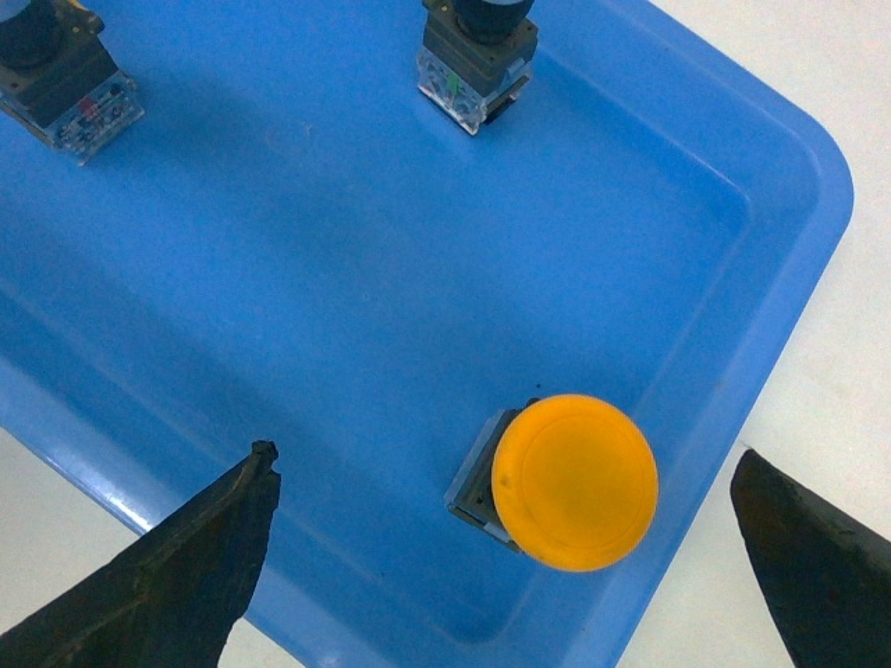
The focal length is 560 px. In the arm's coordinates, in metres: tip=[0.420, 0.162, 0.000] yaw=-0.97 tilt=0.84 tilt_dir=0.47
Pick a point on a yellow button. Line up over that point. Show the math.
Yellow button: at (574, 482)
Where the gripper would land: (485, 480)
Gap right in the picture: about 0.019 m
Gap up in the picture: about -0.001 m
Picture right, in the arm's axes = (cos(yaw), sin(yaw)) = (cos(-0.97), sin(-0.97)) = (0.565, -0.825)
Picture up, in the arm's axes = (-sin(yaw), cos(yaw)) = (0.825, 0.565)
Move = gap right * picture right + gap up * picture up = 0.019 * (0.565, -0.825) + (-0.001) * (0.825, 0.565) = (0.010, -0.016) m
Goal = tip + move = (0.420, 0.162) + (0.010, -0.016) = (0.430, 0.146) m
Distance to move = sqrt(0.010^2 + (-0.016)^2) = 0.019 m
Lined up before the move (within 0.02 m)? 0.019 < 0.02, so yes
